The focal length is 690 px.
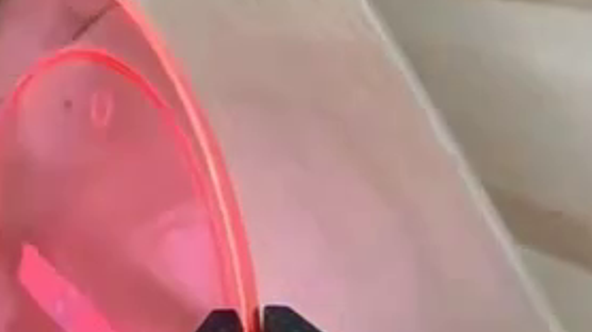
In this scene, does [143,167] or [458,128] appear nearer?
[143,167]

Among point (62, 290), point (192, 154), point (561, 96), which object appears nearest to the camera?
point (192, 154)

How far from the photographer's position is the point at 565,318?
6.71 inches

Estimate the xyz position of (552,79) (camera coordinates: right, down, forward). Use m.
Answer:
(0.062, -0.021, 0.186)

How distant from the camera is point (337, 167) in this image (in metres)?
0.16

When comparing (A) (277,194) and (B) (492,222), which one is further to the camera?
(A) (277,194)

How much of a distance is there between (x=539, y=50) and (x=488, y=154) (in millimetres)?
29

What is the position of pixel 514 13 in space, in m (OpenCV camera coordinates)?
(0.056, -0.039, 0.195)

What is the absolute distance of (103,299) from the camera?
145mm

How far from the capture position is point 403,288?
0.468 ft

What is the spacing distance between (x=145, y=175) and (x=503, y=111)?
98 mm

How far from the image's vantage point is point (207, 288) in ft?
0.42

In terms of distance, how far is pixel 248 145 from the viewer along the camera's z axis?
0.557ft

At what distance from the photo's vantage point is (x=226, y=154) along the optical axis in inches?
6.78

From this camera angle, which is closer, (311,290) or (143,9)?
(311,290)

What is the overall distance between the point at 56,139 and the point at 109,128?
20 mm

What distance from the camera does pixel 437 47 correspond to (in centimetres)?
20.4

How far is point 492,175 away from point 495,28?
0.131 ft

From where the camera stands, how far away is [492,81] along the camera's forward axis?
7.61 inches

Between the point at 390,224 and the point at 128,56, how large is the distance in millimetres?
65

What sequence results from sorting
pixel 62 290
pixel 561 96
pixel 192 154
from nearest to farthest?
pixel 192 154
pixel 62 290
pixel 561 96

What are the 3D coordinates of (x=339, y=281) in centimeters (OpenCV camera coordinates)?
(0.9, 2.5, 14.9)
